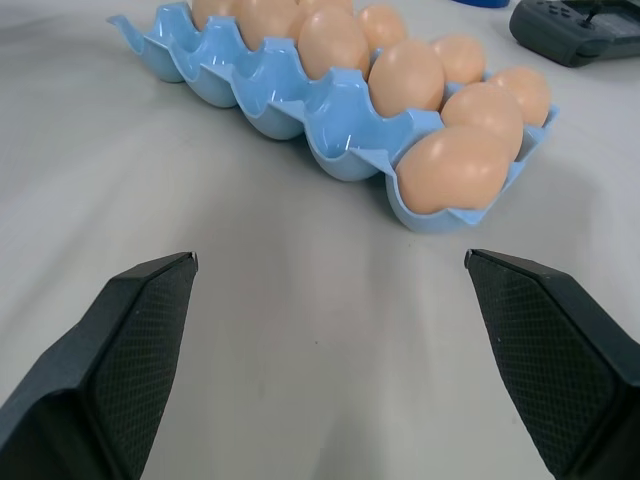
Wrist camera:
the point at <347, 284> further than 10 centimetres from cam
yes

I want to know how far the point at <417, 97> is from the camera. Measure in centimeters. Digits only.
20.9

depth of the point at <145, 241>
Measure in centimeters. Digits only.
16.7

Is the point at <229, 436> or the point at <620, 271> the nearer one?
point at <229, 436>

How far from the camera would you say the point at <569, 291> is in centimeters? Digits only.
7.2

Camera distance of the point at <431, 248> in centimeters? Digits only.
18.1

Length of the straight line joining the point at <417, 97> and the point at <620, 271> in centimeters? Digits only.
13.0

